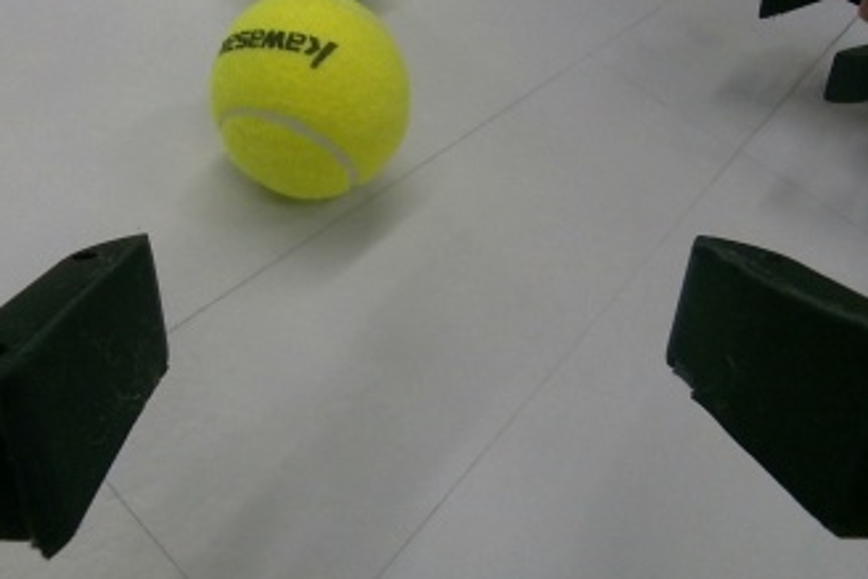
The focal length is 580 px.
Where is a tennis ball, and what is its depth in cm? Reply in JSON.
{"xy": [308, 83], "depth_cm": 16.4}
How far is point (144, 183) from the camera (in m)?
0.203
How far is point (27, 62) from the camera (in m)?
0.228
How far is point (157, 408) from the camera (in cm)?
15.9
